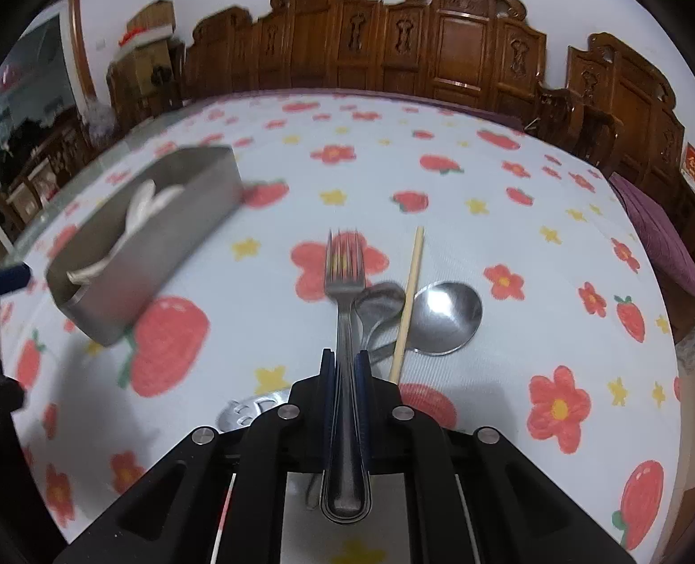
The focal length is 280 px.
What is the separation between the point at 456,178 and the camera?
269mm

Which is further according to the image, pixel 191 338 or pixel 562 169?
pixel 562 169

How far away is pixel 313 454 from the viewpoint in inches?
2.55

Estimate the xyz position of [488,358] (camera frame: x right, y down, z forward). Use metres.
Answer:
(0.084, 0.045, 0.143)

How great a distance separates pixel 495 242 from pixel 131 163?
64.7cm

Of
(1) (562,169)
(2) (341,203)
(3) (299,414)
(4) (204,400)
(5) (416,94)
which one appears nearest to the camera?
(3) (299,414)

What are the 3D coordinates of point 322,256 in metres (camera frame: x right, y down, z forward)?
(-0.018, -0.019, 0.199)

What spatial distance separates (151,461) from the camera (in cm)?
10.4

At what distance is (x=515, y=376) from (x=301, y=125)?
1.427 feet

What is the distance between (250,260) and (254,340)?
0.069m

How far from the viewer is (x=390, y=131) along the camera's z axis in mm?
358

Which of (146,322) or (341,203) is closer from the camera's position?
(146,322)

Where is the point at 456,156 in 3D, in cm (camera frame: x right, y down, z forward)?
(13.8, -16.0, 30.5)

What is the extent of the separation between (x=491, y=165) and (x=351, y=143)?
184mm

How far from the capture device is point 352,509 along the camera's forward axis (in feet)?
0.236

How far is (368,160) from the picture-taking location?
29.3 centimetres

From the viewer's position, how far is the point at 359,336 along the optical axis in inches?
5.80

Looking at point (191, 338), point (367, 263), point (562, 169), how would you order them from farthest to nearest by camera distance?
point (562, 169), point (367, 263), point (191, 338)

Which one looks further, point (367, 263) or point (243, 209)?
point (243, 209)

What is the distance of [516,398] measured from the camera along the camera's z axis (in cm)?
12.5

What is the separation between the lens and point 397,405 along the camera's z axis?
86mm

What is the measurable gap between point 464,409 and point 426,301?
0.064 m

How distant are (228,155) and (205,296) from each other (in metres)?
0.126
